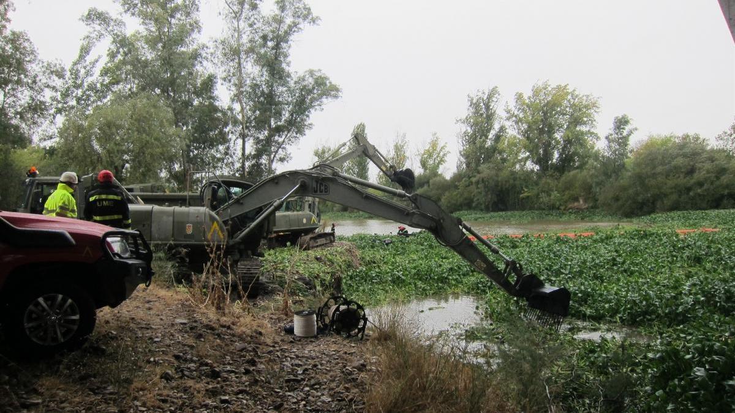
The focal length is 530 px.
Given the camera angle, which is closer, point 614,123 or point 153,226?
point 153,226

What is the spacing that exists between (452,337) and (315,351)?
2.56m

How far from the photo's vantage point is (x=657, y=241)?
17.3m

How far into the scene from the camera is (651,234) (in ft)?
64.4

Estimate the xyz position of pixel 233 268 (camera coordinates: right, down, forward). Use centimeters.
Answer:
(-276, 128, 1097)

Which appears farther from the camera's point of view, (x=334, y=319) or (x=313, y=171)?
(x=313, y=171)

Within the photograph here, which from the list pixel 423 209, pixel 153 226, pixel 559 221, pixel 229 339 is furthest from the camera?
pixel 559 221

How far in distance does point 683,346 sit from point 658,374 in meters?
0.66

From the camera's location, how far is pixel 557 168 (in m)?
52.2

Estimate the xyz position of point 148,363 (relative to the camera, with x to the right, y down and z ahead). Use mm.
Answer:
(-2133, 1527, 5184)

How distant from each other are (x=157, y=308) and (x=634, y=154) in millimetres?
49499

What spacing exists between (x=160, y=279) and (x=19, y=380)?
196 inches

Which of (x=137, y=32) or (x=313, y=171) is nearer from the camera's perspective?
(x=313, y=171)

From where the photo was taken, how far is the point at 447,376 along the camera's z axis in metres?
5.03

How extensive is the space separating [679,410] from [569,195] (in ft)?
154

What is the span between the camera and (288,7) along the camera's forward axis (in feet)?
124

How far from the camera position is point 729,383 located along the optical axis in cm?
409

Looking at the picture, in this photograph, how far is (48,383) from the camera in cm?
431

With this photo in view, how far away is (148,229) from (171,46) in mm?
28210

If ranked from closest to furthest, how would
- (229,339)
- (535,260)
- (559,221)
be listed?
(229,339)
(535,260)
(559,221)

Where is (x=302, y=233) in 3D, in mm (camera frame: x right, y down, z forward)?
(-2207, 920, 18172)

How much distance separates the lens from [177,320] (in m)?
6.73

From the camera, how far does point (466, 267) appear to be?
14.1 meters
